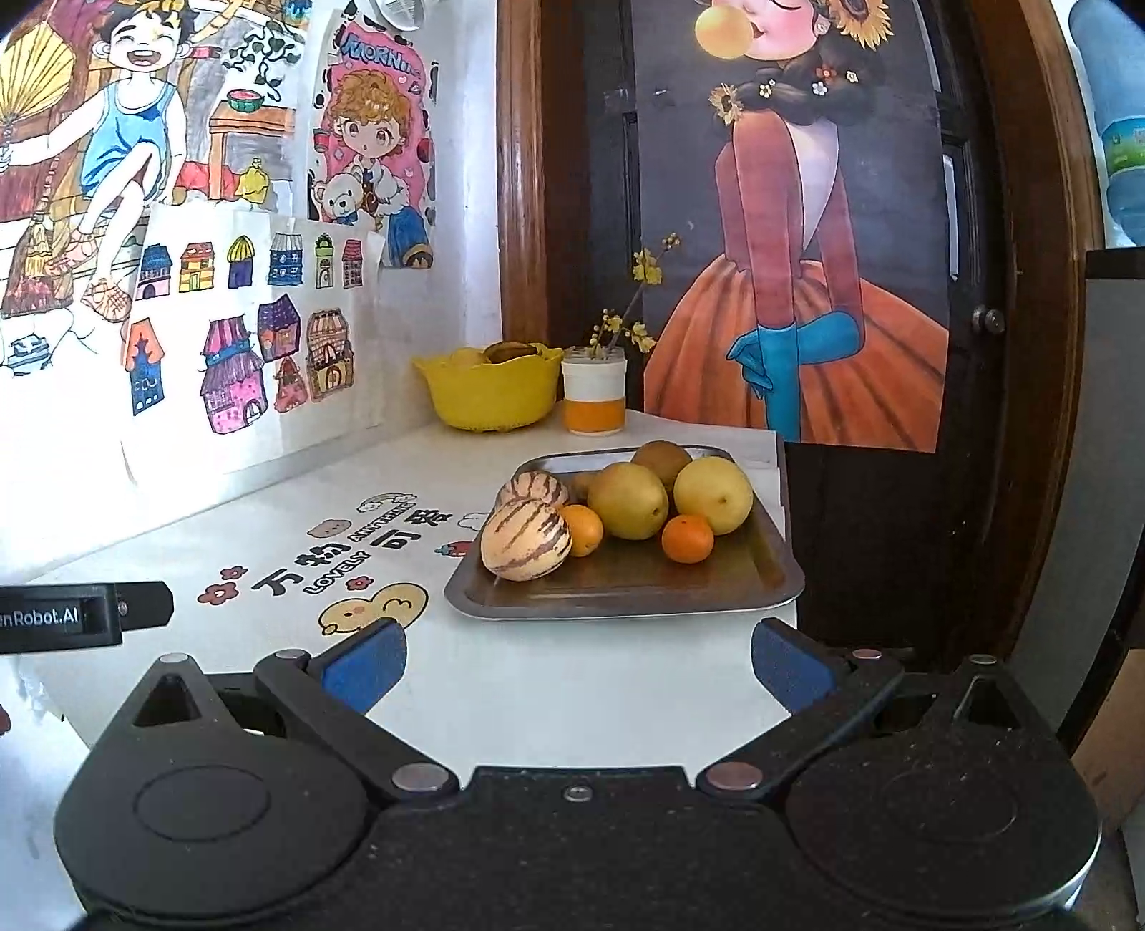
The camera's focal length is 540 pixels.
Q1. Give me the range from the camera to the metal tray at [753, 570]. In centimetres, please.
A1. 32 centimetres.

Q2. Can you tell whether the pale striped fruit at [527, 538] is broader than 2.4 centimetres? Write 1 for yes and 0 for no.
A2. 1

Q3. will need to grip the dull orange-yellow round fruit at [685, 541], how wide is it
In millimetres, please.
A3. About 34 millimetres, judging by the image.

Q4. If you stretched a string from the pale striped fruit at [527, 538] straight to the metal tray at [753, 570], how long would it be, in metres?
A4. About 0.14 metres, straight-line.

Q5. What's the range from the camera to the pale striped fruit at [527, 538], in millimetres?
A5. The pale striped fruit at [527, 538] sits about 310 millimetres away.

